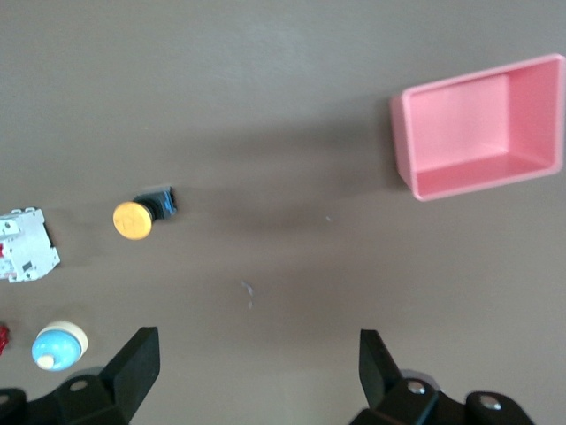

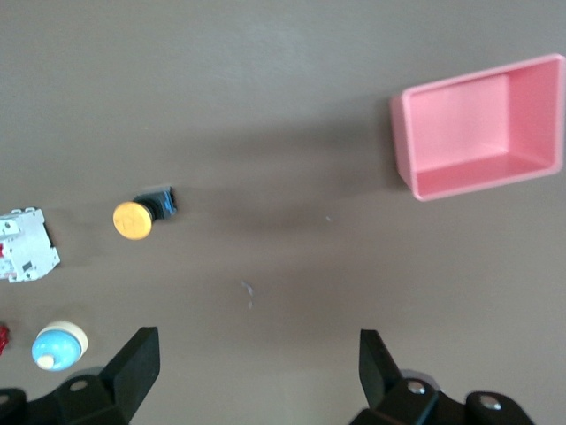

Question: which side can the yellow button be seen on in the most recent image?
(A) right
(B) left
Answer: (B) left

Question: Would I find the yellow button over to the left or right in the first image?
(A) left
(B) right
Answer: (A) left

